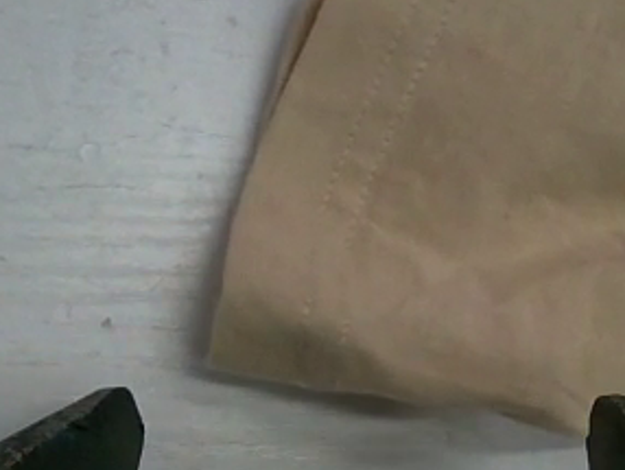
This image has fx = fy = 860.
Of pixel (x=75, y=385) and pixel (x=529, y=440), the one with the larger depth is pixel (x=529, y=440).
From the lens, pixel (x=215, y=252) is about 17.2 centimeters away.
The distance from the camera to pixel (x=560, y=108) is 16.8 centimeters.
The distance between the lens and pixel (x=263, y=55) is 18.1 centimeters.
